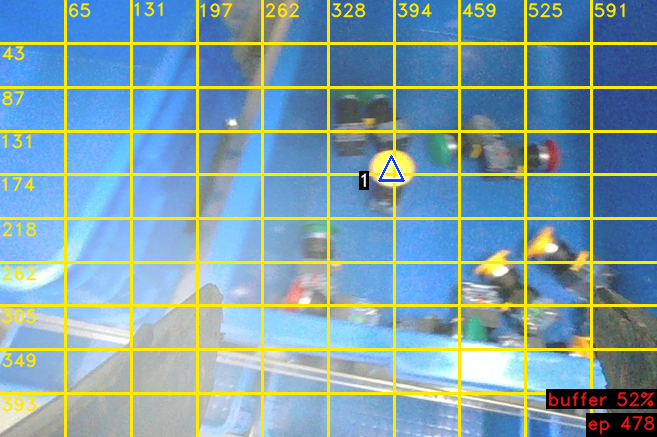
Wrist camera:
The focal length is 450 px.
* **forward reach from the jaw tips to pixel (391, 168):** 12.4 inches
